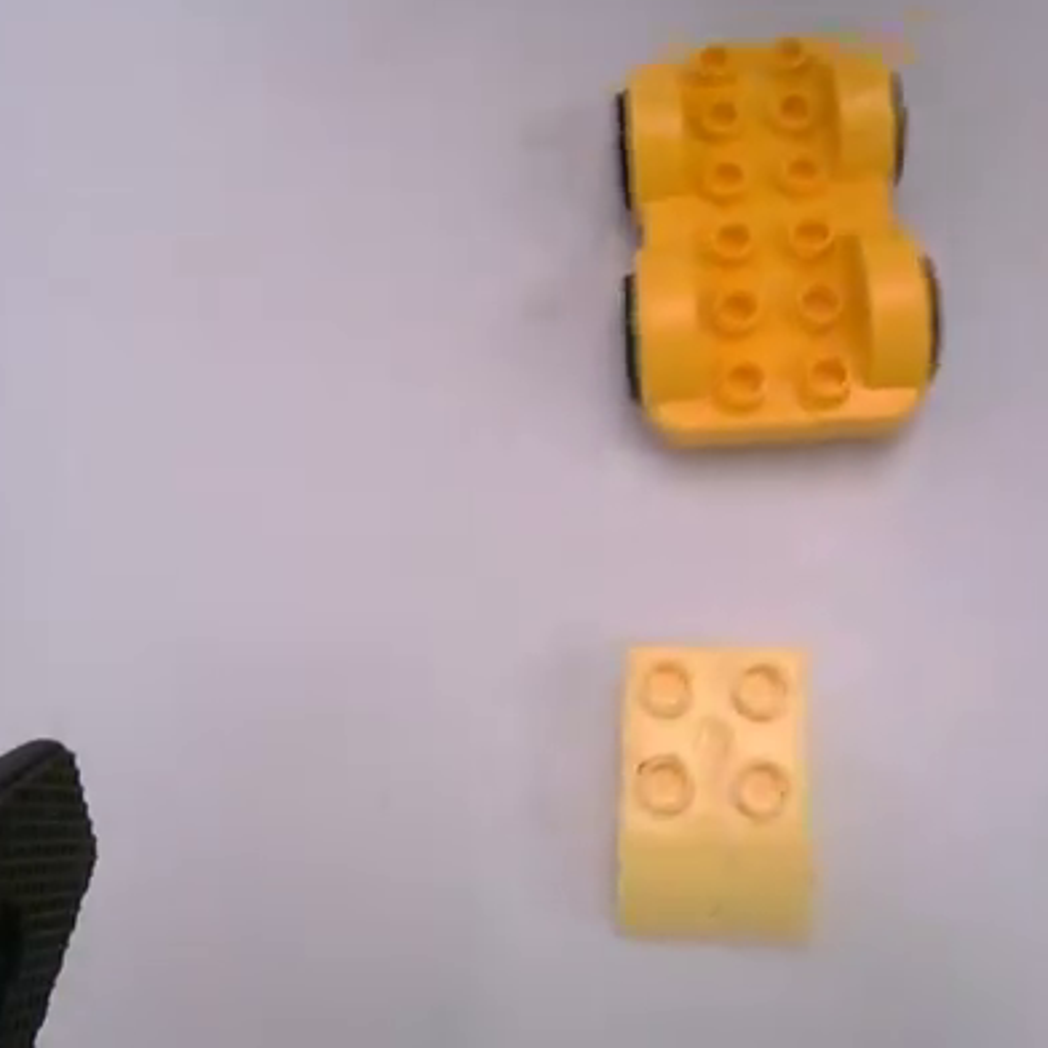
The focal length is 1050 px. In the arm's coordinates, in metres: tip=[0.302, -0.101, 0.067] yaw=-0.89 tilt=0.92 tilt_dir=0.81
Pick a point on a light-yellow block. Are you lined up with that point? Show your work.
Light-yellow block: at (715, 792)
Spot straight below the gripper: (680, 848)
Error right in the picture ≈ 0.006 m
Error up in the picture ≈ 0.008 m
Picture right, in the arm's axes = (cos(yaw), sin(yaw)) = (cos(-0.89), sin(-0.89)) = (0.629, -0.777)
Picture up, in the arm's axes = (-sin(yaw), cos(yaw)) = (0.777, 0.629)
Move = error right · picture right + error up · picture up = 0.006 · (0.629, -0.777) + 0.008 · (0.777, 0.629) = (0.010, 0.000) m
New position = tip + move = (0.302, -0.101) + (0.010, 0.000) = (0.312, -0.101) m
Length of the move = √(0.010² + 0.000²) = 0.010 m
Lined up (within 0.02 m)? 0.010 < 0.02, so yes
